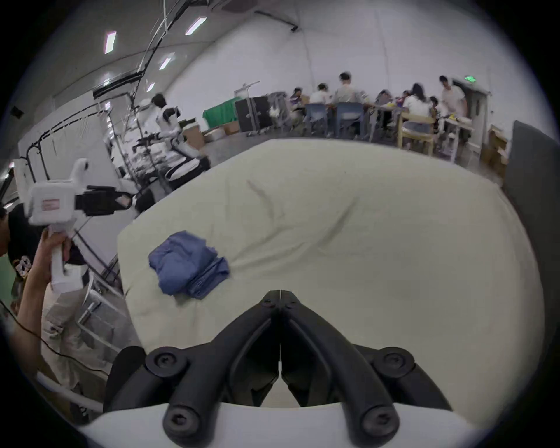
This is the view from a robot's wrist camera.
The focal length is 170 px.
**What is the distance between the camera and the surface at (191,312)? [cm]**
28.9 centimeters

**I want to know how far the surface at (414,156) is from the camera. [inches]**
28.7 inches

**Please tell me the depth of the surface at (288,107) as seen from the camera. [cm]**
301.7 centimeters

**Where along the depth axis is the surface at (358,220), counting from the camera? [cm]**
41.6 centimeters

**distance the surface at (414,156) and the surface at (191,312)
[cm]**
124.9 centimeters

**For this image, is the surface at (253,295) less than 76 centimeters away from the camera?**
Yes

